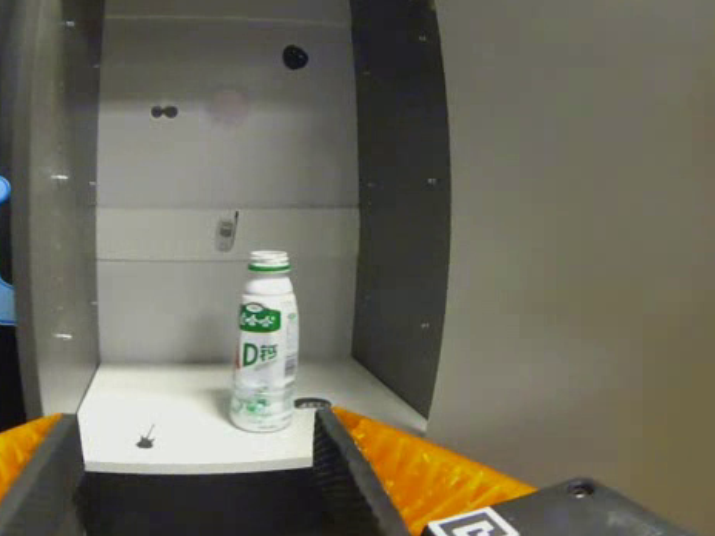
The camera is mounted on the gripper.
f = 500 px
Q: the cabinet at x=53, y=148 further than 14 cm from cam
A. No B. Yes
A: B
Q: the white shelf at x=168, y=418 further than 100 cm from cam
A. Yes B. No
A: B
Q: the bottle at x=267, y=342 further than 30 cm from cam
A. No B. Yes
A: B
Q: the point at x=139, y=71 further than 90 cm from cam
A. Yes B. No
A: B
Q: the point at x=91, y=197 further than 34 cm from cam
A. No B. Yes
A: B
